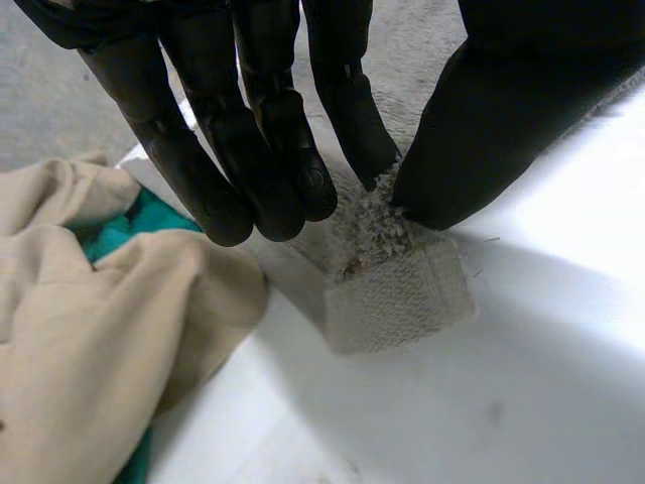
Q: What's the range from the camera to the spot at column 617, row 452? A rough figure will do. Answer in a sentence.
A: The distance between the lens and the spot at column 617, row 452 is 91 mm.
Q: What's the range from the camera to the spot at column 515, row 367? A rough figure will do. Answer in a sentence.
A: The distance between the lens and the spot at column 515, row 367 is 110 mm.
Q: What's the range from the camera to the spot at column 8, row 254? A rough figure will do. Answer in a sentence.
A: The distance between the lens and the spot at column 8, row 254 is 203 mm.
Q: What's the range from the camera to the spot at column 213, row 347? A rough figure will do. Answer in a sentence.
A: The distance between the lens and the spot at column 213, row 347 is 158 mm.
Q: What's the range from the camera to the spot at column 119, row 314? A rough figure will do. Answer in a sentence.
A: The distance between the lens and the spot at column 119, row 314 is 137 mm.
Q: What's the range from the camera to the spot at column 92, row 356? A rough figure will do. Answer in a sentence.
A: The distance between the lens and the spot at column 92, row 356 is 130 mm.
